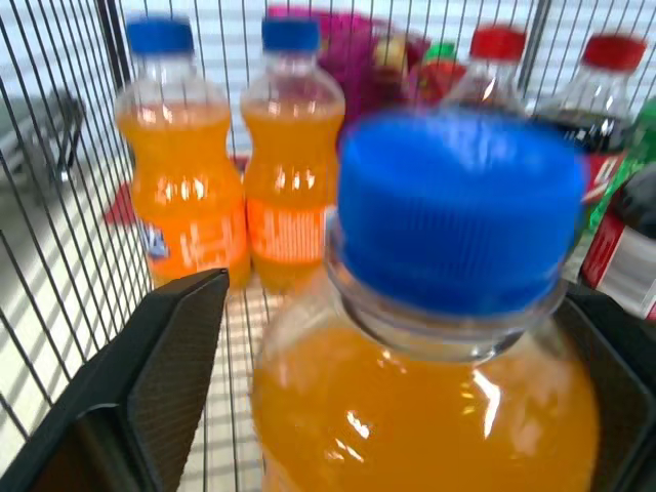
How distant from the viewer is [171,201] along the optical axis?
0.225m

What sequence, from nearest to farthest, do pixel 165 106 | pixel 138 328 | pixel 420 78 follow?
pixel 138 328
pixel 165 106
pixel 420 78

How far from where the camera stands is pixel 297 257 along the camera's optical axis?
0.838 ft

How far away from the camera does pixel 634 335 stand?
68 mm

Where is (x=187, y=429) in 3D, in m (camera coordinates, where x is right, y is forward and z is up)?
(-0.026, 0.074, -0.034)

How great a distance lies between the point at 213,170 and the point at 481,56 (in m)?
0.167

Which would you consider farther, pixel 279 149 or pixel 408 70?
pixel 408 70

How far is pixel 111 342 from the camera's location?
65 millimetres

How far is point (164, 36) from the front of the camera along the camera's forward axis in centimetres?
20.1

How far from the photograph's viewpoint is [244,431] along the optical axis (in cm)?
20.0

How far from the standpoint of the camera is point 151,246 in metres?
0.239

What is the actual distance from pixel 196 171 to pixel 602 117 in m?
0.239

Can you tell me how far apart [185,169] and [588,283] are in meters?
0.215

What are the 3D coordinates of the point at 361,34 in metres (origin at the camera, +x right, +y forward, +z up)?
(0.028, 0.336, 0.178)

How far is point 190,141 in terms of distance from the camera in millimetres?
220

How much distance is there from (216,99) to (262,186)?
5.5 centimetres

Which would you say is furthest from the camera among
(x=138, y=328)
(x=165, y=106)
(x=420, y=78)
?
(x=420, y=78)

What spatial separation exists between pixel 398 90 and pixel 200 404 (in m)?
0.300

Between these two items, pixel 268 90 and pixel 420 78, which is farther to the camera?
pixel 420 78

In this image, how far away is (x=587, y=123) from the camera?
0.238m

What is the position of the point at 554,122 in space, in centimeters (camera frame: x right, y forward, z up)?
(13.8, 24.4, 7.6)

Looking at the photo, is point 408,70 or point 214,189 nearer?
point 214,189
